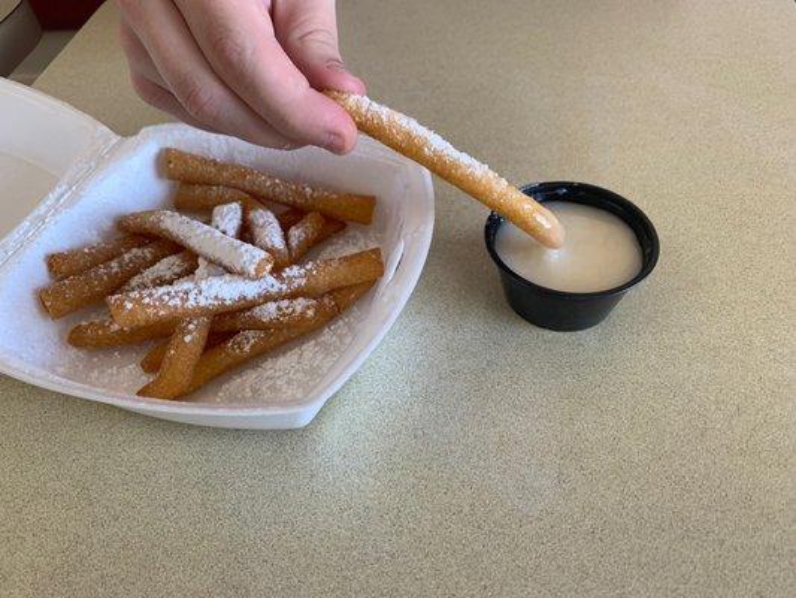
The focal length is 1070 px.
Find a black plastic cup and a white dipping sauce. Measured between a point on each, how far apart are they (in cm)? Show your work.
Black plastic cup: at (565, 301), depth ≈ 39.3 cm
White dipping sauce: at (578, 253), depth ≈ 41.3 cm
Offset in the image plane ≈ 2.0 cm
Depth offset = 41.3 - 39.3 = 2.0 cm
Distance = √(offset in the image plane² + depth offset²) = √(2.0² + 2.0²) = 2.8 cm
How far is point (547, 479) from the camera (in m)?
0.38
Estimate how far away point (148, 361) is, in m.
0.41
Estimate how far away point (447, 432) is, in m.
0.39
